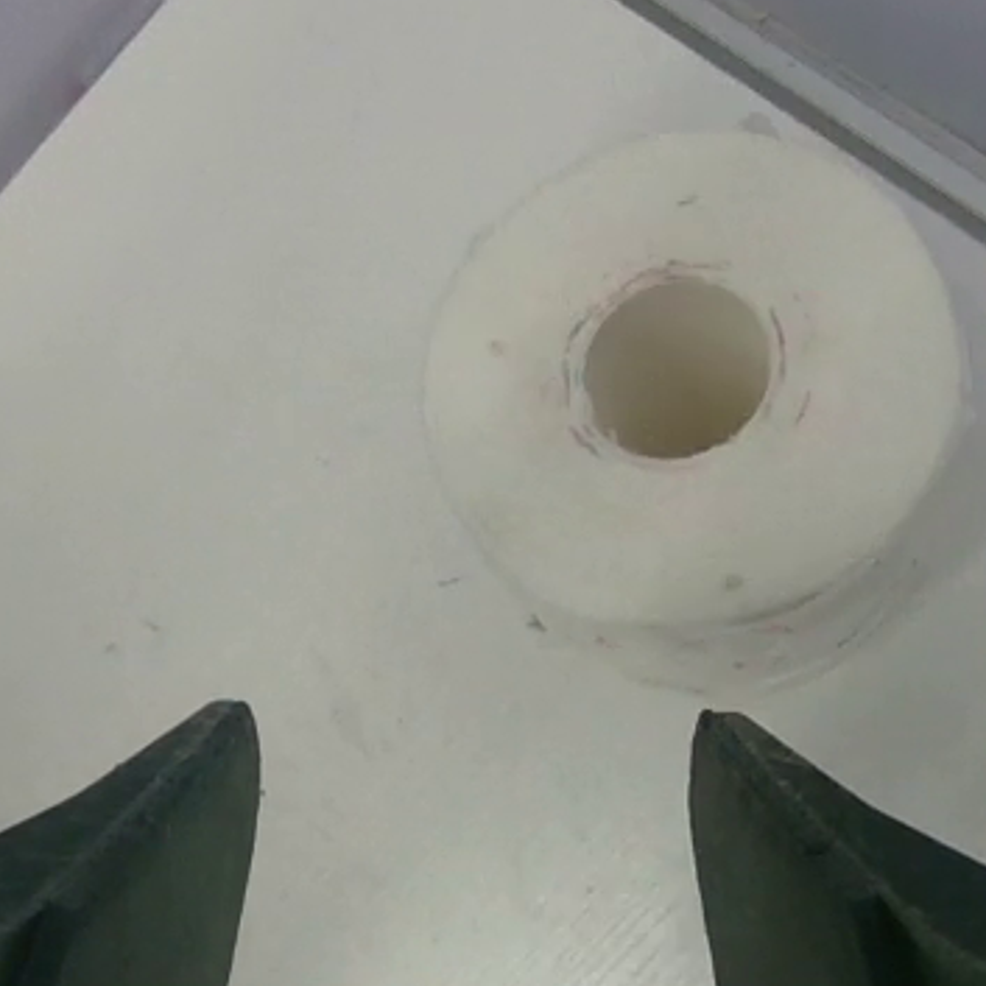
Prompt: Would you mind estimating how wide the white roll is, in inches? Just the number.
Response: 4.3

